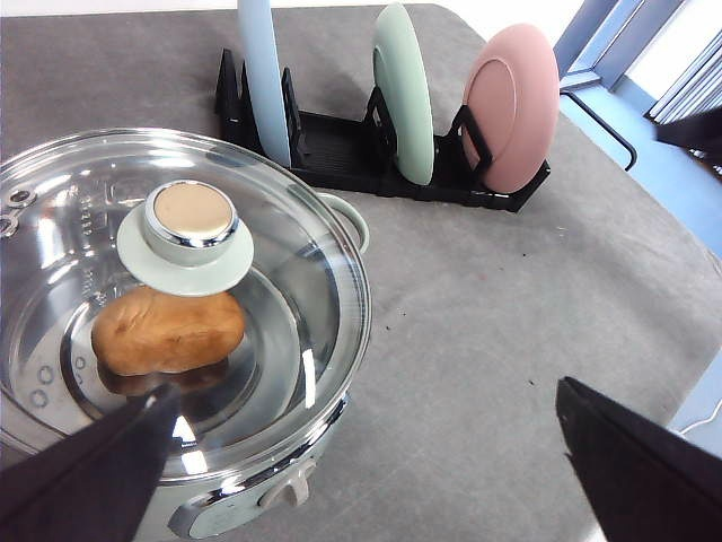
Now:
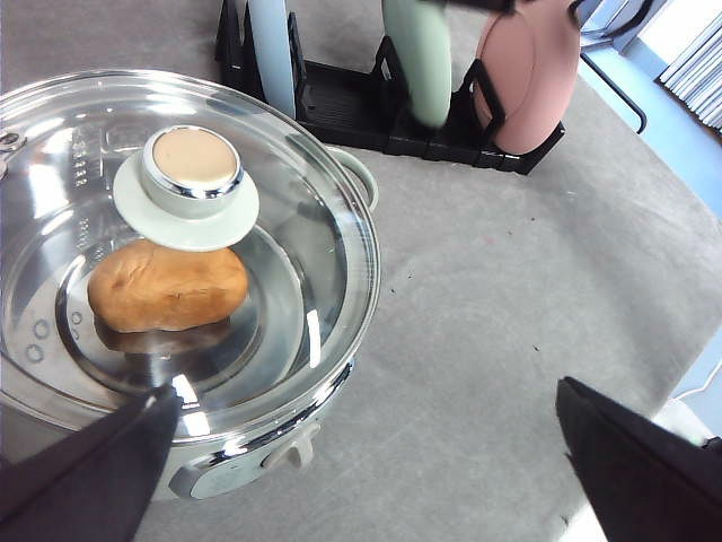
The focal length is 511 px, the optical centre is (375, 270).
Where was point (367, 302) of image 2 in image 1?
[359, 339]
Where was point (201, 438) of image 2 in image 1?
[199, 476]
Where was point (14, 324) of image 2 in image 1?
[20, 370]
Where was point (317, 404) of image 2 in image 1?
[312, 441]
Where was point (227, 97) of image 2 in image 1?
[224, 151]
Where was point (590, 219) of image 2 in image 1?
[581, 253]
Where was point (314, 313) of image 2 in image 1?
[309, 352]
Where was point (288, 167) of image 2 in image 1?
[283, 214]
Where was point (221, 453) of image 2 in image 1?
[218, 491]
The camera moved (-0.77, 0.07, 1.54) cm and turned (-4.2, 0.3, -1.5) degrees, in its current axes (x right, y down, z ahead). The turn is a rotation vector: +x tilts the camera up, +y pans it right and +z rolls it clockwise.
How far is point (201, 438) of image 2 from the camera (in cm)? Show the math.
Match in image 1: (199, 476)
Lens distortion: small
With the camera's turn undone = (199, 476) rotated by (4.2, -0.3, 1.5) degrees = (196, 429)
Disparity in y = 429 - 438 = -9 px, too small to triangulate
Depth by eye ~ 23.9 cm
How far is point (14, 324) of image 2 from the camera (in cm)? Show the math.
Match in image 1: (20, 370)
Lens distortion: small
With the camera's turn undone = (20, 370) rotated by (4.2, -0.3, 1.5) degrees = (18, 323)
Disparity in x = 18 - 14 = 4 px, too small to triangulate
Depth by eye ~ 32.1 cm
